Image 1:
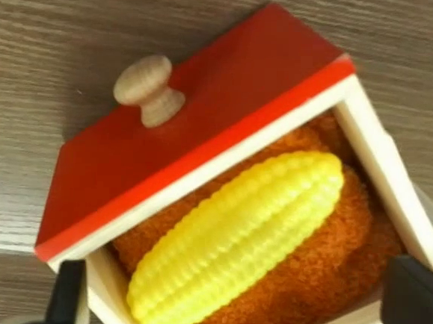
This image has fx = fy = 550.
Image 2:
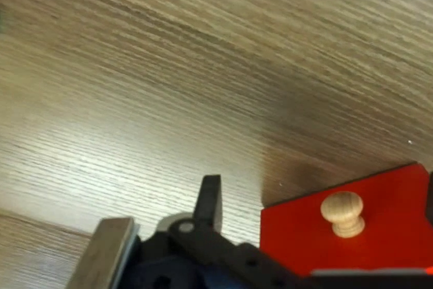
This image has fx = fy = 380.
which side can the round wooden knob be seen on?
Right
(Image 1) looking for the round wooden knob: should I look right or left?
Left
